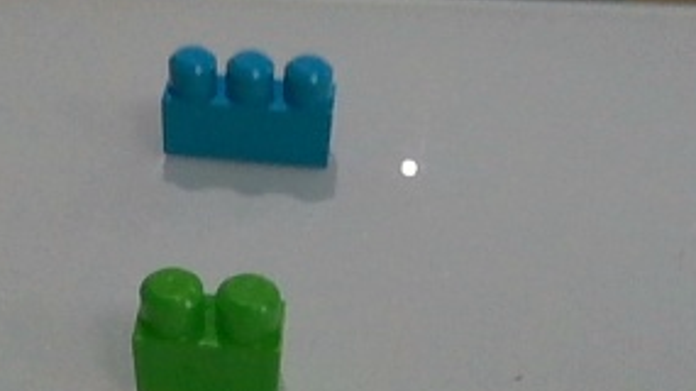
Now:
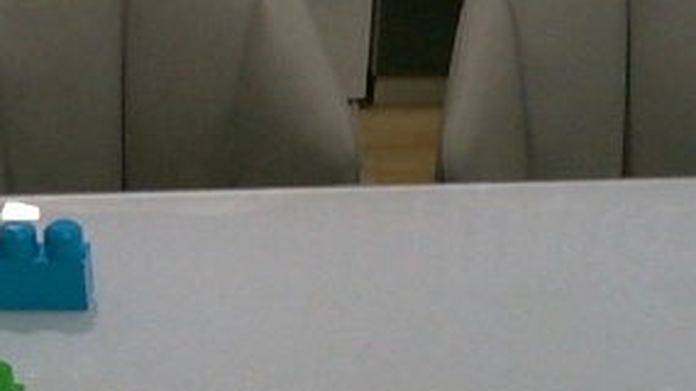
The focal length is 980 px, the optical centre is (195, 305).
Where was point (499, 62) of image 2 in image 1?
out of view
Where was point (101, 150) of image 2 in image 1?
out of view
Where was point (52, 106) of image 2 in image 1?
out of view
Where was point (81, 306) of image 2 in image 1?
[319, 163]
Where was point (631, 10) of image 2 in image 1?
out of view
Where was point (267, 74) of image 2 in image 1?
out of view
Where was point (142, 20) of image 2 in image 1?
out of view
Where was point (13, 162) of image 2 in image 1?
out of view
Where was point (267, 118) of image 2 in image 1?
out of view
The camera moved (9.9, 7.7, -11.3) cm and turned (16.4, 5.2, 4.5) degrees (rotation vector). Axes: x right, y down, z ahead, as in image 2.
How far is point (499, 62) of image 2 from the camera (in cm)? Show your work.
Match in image 1: out of view, so can't triangulate
Depth by eye ≈ 100.4 cm
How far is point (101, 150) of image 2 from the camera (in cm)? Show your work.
Match in image 1: out of view, so can't triangulate
Depth by eye ≈ 107.5 cm
